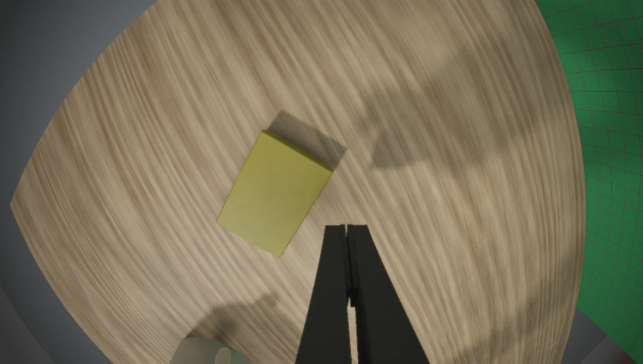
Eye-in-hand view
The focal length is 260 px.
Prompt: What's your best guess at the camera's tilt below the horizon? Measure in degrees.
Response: 77 degrees

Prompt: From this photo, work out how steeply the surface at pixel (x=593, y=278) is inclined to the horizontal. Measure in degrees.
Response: 90 degrees

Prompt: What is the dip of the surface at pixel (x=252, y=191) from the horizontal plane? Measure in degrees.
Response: 0 degrees

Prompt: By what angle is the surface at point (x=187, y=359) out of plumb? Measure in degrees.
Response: 0 degrees

